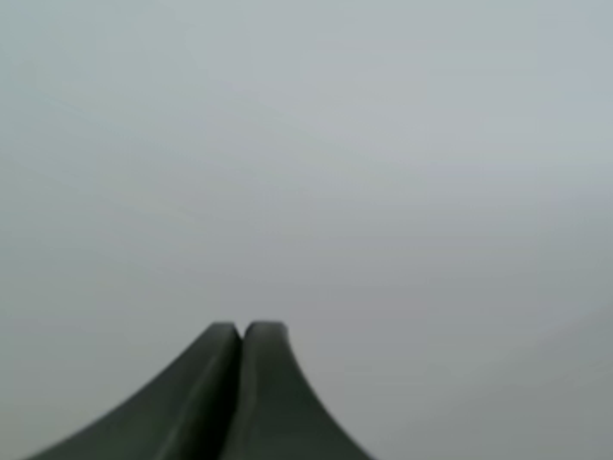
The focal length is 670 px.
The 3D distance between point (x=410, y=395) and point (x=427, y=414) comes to 1.8cm.
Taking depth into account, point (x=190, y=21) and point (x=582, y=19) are 33.2cm apart.
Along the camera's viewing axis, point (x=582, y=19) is 55.2cm out.
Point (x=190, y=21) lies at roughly 52.4cm from the camera.
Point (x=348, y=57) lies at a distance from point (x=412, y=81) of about 5.5cm.
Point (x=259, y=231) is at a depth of 51.0cm.
